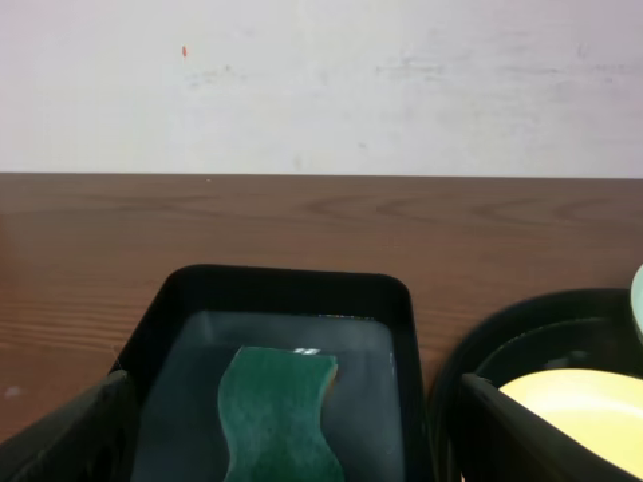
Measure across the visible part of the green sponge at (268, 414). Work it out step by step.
True span: about 5.9 cm
Edges: (219, 414), (320, 414)
Apparent span = 320 - 219 = 101 px
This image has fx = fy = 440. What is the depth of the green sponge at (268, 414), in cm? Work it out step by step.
Depth = focal length * true span / apparent span = 440 * 5.9 / 101 = 25.7 cm
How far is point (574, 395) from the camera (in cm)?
26.9
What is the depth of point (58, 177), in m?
0.639
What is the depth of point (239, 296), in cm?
36.3
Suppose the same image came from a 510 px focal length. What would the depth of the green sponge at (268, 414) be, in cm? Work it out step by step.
Depth = focal length * true span / apparent span = 510 * 5.9 / 101 = 29.8 cm
